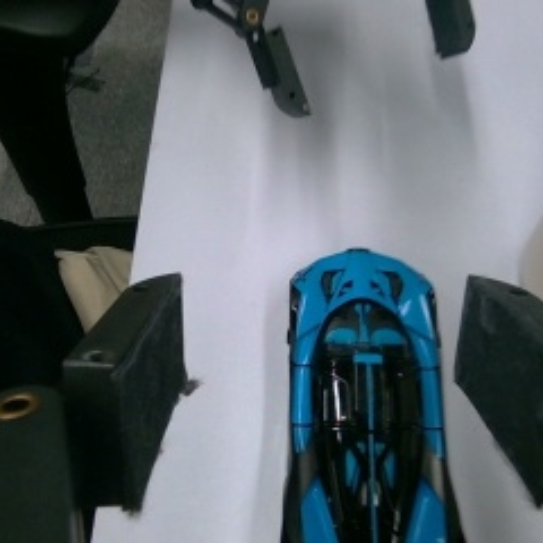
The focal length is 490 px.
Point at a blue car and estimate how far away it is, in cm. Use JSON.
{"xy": [367, 489], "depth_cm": 18.4}
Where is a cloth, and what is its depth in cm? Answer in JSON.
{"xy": [96, 270], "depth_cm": 38.0}
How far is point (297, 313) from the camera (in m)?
0.22
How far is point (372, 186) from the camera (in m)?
0.28
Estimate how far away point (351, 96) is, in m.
0.31
